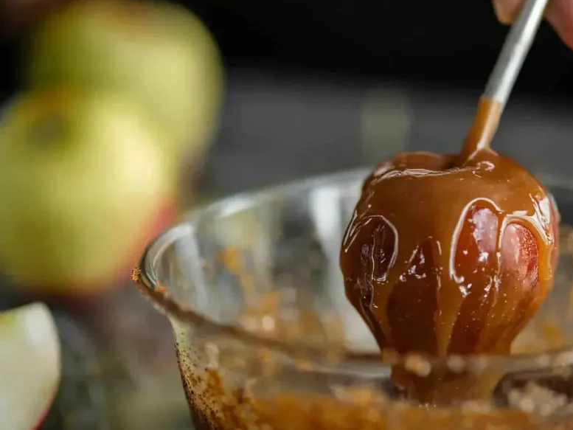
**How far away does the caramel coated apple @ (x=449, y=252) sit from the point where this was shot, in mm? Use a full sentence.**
The caramel coated apple @ (x=449, y=252) is at a depth of 343 mm.

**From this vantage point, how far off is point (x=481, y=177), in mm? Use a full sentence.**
Looking through the camera, point (x=481, y=177) is about 354 mm away.

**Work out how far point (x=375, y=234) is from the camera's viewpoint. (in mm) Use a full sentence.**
The camera is separated from point (x=375, y=234) by 352 mm.

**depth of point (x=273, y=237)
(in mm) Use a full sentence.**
Measured from the camera, point (x=273, y=237) is 436 mm away.

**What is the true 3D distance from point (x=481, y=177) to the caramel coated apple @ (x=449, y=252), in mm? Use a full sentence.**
The vector from point (x=481, y=177) to the caramel coated apple @ (x=449, y=252) has a length of 24 mm.

